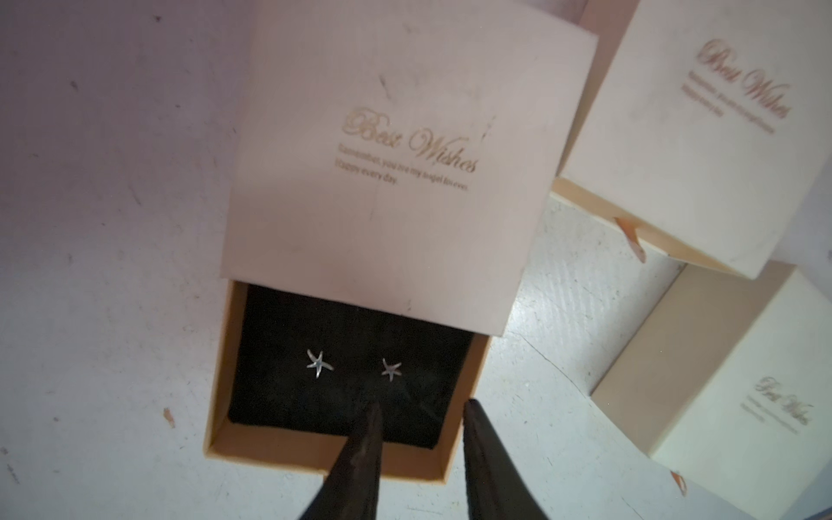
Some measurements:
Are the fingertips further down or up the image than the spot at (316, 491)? Up.
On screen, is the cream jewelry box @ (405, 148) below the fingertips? No.
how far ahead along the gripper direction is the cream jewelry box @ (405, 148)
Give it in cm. 2.7 centimeters.
